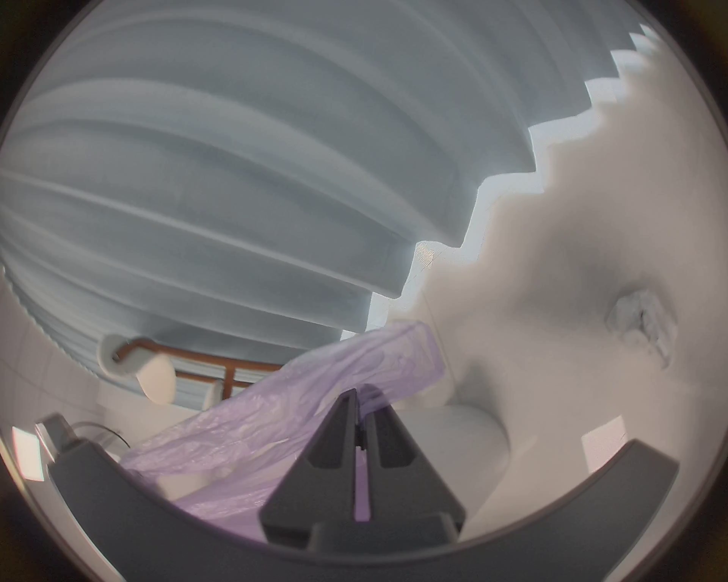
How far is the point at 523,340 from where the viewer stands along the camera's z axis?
0.26 m

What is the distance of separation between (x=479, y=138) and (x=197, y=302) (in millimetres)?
794

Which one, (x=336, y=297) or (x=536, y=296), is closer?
(x=536, y=296)

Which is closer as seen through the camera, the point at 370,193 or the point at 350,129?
the point at 350,129

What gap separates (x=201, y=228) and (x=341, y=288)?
0.36 meters

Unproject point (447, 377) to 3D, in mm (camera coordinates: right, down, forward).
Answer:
(173, 175, 363)

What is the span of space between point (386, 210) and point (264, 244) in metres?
0.24

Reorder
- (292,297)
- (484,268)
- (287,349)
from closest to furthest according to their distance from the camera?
1. (484,268)
2. (292,297)
3. (287,349)

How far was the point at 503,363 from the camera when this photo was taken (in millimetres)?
280

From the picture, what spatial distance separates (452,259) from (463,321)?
0.15 m

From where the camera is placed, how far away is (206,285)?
377 millimetres

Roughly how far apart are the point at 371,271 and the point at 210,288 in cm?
37.5

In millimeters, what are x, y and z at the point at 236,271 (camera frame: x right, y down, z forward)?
(-297, -47, 409)

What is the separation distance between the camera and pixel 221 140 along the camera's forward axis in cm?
24.2

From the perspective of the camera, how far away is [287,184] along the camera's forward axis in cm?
32.2

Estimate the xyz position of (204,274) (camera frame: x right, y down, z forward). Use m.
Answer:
(-0.362, -0.040, 0.374)

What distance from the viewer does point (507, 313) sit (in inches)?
11.74

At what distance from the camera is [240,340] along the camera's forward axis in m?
0.64

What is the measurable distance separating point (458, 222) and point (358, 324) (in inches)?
14.93

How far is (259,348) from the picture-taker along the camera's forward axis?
678 mm

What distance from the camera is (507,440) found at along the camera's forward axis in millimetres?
224

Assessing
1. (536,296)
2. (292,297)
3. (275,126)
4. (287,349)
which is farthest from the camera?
(287,349)
